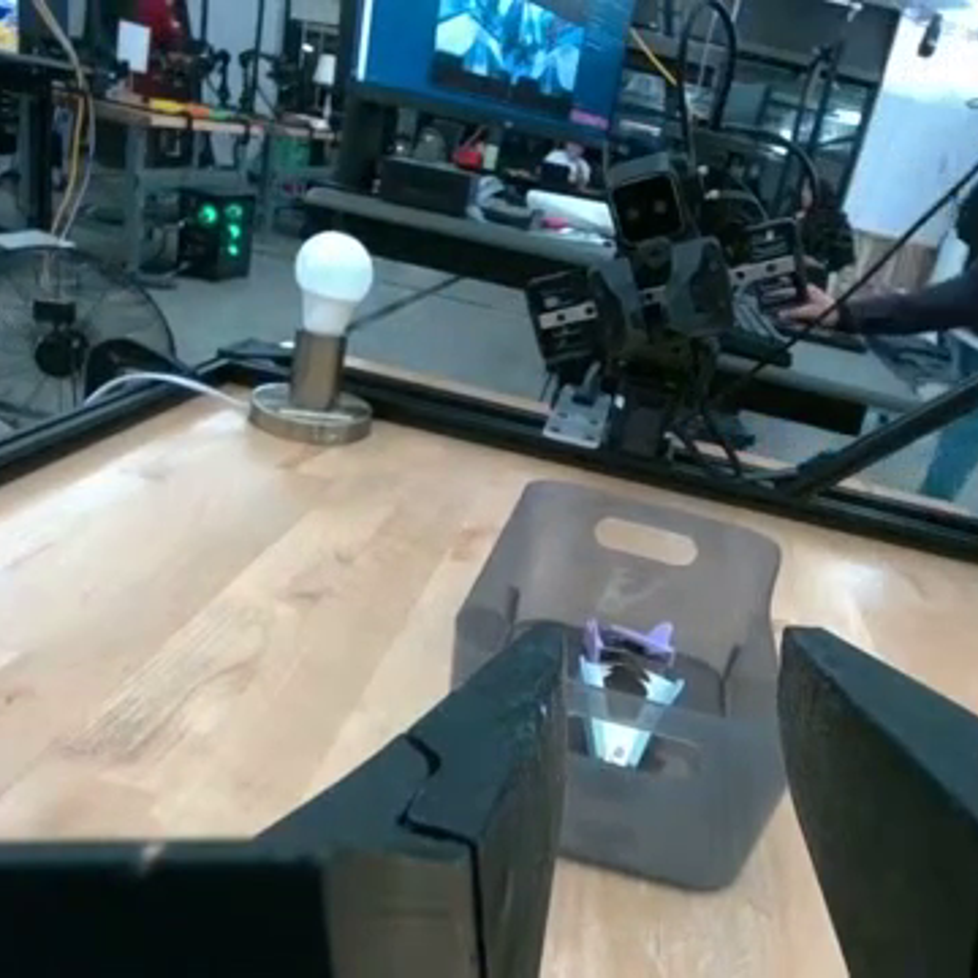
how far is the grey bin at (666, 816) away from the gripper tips Approx. 0.231m.
